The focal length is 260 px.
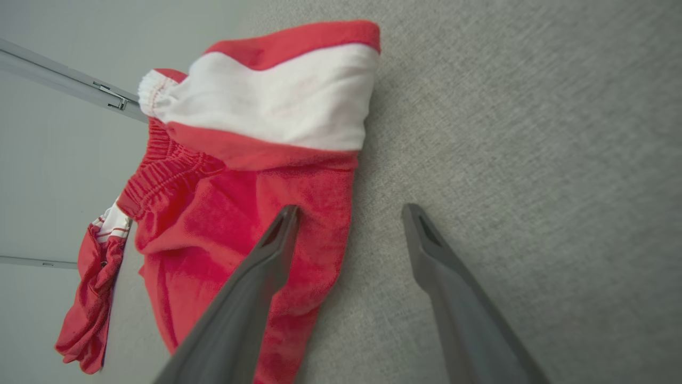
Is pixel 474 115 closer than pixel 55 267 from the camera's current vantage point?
Yes

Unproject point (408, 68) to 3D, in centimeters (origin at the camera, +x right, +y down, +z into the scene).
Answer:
(2.7, -4.9, 10.5)

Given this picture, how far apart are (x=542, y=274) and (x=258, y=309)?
0.254 feet

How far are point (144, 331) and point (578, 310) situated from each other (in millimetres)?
319

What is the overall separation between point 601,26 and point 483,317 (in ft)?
0.276

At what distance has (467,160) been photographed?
0.281ft

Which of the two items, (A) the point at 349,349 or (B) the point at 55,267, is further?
(B) the point at 55,267

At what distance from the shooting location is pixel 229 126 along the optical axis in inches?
3.90

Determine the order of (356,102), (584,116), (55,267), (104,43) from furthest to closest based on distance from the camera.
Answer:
(55,267)
(104,43)
(356,102)
(584,116)

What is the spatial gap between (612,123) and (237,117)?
0.114 metres

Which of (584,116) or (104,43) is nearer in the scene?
(584,116)

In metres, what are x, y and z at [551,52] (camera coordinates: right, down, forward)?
(0.062, -0.041, 0.075)

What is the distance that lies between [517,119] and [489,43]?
2.9 centimetres

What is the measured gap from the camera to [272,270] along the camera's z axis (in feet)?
0.252

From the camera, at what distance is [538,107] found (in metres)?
0.075

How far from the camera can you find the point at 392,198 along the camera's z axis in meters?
0.100

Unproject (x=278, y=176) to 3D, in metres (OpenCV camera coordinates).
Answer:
(-0.025, -0.006, 0.104)

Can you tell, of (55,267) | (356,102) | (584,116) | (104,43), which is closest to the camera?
(584,116)

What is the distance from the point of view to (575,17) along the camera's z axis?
0.072 meters

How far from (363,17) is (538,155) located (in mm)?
104

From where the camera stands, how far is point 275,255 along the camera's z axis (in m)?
0.079

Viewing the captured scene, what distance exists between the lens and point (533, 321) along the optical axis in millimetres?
71

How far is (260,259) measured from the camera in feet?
0.252
